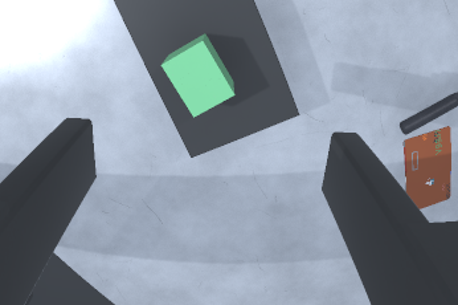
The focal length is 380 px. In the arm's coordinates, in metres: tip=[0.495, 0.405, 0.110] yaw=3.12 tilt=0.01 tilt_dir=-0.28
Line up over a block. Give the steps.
Block: pixel (199, 76)
Going straight down, the gripper lands at: (215, 77)
Error right in the picture ~ -0.010 m
Error up in the picture ~ 0.001 m
Picture right, in the arm's axes = (cos(yaw), sin(yaw)) = (cos(3.12), sin(3.12)) = (-1.000, 0.022)
Picture up, in the arm's axes = (-sin(yaw), cos(yaw)) = (-0.022, -1.000)
Move = error right * picture right + error up * picture up = -0.010 * (-1.000, 0.022) + 0.001 * (-0.022, -1.000) = (0.010, -0.001) m
Target = tip + move = (0.495, 0.405) + (0.010, -0.001) = (0.505, 0.404) m
Length of the move = sqrt(0.010**2 + (-0.001)**2) = 0.010 m
Already lined up (within 0.02 m)? 0.010 < 0.02, so yes
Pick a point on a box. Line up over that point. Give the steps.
Box: pixel (191, 0)
Going straight down, the gripper lands at: (215, 77)
Error right in the picture ~ -0.019 m
Error up in the picture ~ 0.044 m
Picture right, in the arm's axes = (cos(yaw), sin(yaw)) = (cos(3.12), sin(3.12)) = (-1.000, 0.022)
Picture up, in the arm's axes = (-sin(yaw), cos(yaw)) = (-0.022, -1.000)
Move = error right * picture right + error up * picture up = -0.019 * (-1.000, 0.022) + 0.044 * (-0.022, -1.000) = (0.018, -0.044) m
Target = tip + move = (0.495, 0.405) + (0.018, -0.044) = (0.513, 0.361) m
Length of the move = sqrt(0.018**2 + (-0.044)**2) = 0.048 m
Already lined up (within 0.02 m)? 0.048 >= 0.02, so no
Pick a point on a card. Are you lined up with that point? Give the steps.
Card: pixel (428, 167)
Going straight down, the gripper lands at: (215, 77)
Error right in the picture ~ 0.214 m
Error up in the picture ~ -0.095 m
Picture right, in the arm's axes = (cos(yaw), sin(yaw)) = (cos(3.12), sin(3.12)) = (-1.000, 0.022)
Picture up, in the arm's axes = (-sin(yaw), cos(yaw)) = (-0.022, -1.000)
Move = error right * picture right + error up * picture up = 0.214 * (-1.000, 0.022) + (-0.095) * (-0.022, -1.000) = (-0.212, 0.100) m
Target = tip + move = (0.495, 0.405) + (-0.212, 0.100) = (0.283, 0.505) m
Length of the move = sqrt((-0.212)**2 + 0.100**2) = 0.234 m
Lined up (within 0.02 m)? 0.234 >= 0.02, so no
